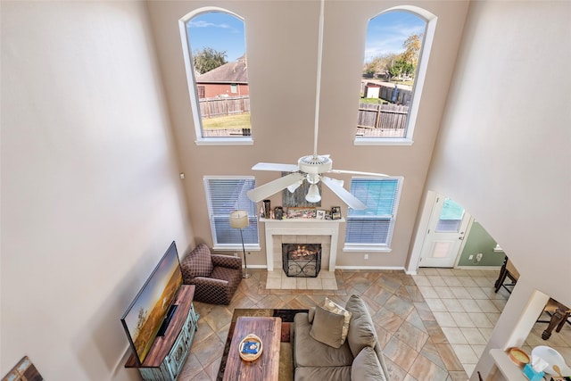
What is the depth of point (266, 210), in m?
5.441
